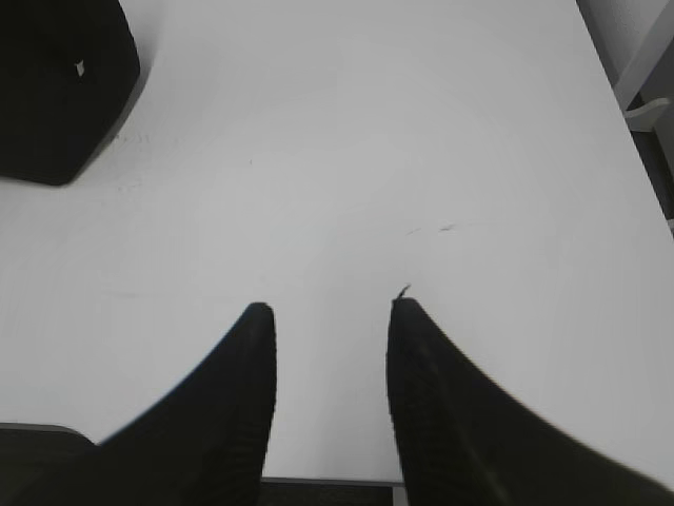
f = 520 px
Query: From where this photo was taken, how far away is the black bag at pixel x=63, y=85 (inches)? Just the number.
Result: 13.8
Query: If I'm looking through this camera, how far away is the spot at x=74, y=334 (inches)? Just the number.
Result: 13.3
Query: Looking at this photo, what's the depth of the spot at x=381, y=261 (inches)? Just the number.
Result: 14.4
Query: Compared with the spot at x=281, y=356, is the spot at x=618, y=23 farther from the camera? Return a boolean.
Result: True
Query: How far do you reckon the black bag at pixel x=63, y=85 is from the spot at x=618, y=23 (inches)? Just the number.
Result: 18.4
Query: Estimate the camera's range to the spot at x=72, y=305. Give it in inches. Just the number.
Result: 13.7
